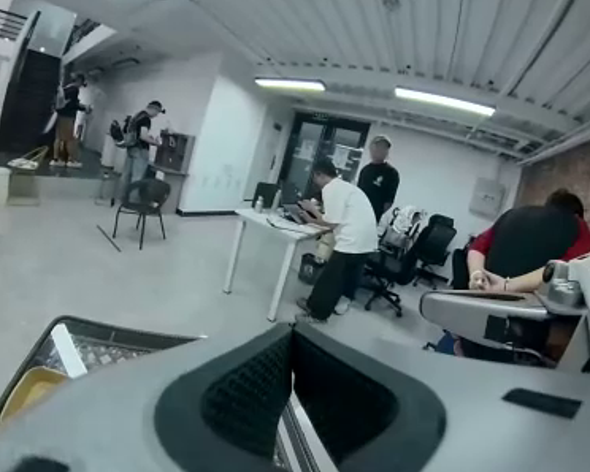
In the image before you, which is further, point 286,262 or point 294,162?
point 294,162

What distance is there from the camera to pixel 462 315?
162mm

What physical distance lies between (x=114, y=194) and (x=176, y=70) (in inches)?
97.22

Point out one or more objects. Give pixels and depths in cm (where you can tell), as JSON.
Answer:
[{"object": "yellow tray", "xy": [30, 392]}, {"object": "white desk", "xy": [257, 224], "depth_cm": 178.2}]

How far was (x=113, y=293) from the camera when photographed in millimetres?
1503

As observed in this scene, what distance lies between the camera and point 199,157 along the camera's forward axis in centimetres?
347.7

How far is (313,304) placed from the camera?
188.3 centimetres

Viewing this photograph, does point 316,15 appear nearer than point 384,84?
Yes

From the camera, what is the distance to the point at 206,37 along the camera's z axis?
2.657m

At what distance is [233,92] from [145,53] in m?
2.222

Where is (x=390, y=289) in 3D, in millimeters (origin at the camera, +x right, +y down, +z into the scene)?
(1341, 764, 3239)

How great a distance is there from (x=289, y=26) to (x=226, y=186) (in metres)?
2.822

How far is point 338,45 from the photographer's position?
2.385m

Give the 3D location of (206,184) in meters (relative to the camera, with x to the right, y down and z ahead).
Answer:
(-1.492, -0.855, 3.821)

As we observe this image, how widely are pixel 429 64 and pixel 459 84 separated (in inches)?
21.35

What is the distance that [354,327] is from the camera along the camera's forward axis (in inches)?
83.35

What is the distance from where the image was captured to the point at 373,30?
1.920m

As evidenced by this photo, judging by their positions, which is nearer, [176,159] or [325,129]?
[176,159]
